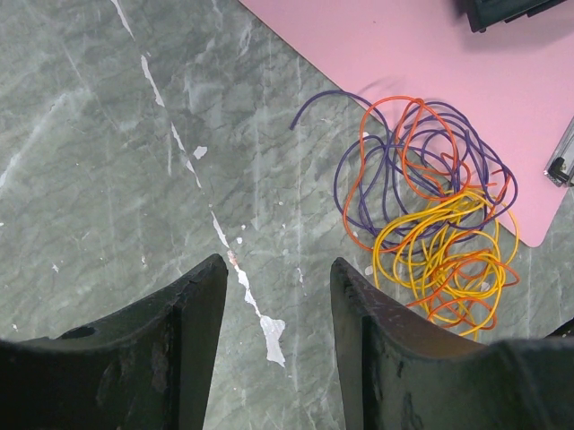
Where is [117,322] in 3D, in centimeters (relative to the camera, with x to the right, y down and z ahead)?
(-3.7, 2.3, 8.4)

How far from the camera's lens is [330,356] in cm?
27.2

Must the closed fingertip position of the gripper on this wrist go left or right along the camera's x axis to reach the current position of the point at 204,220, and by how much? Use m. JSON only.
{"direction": "left", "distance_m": 0.047}

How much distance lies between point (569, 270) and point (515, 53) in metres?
0.194

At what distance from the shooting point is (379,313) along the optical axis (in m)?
0.089

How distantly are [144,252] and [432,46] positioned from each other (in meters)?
0.245

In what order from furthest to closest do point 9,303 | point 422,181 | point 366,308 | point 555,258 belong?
point 555,258, point 422,181, point 9,303, point 366,308

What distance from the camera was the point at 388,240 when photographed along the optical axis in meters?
0.280

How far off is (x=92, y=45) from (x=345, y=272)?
197mm

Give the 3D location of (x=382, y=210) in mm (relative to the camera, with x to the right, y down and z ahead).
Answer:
(69, -3, 276)

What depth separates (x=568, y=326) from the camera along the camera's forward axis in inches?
13.44

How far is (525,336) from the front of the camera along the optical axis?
1.062 feet

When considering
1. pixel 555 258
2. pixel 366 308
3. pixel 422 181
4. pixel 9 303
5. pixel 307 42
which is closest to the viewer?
pixel 366 308

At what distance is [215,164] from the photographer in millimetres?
242

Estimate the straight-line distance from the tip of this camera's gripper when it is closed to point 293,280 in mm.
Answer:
115

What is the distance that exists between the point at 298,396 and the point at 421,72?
246 millimetres

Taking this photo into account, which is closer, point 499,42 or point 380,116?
point 380,116

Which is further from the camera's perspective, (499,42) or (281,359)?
(499,42)

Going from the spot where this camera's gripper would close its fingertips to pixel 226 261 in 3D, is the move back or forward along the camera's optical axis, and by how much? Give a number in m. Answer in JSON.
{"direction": "forward", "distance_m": 0.098}

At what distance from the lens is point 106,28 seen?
0.220 metres

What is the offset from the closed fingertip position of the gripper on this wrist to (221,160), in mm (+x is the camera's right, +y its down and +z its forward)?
(-37, -52, 93)

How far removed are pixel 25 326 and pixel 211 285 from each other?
0.525 feet

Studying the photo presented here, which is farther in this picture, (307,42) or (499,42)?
(499,42)

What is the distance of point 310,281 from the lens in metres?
0.264

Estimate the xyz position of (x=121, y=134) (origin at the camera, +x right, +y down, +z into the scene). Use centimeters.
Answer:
(-9.6, -4.6, 22.5)

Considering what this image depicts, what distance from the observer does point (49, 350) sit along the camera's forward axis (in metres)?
0.042

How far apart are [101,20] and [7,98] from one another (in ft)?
0.218
